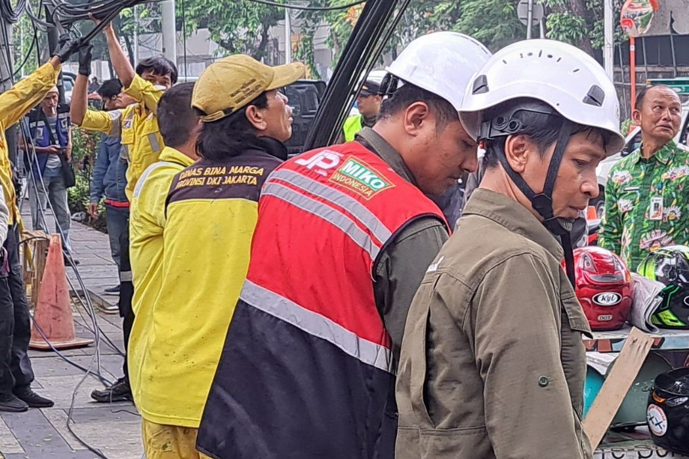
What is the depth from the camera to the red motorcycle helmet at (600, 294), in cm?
523.0
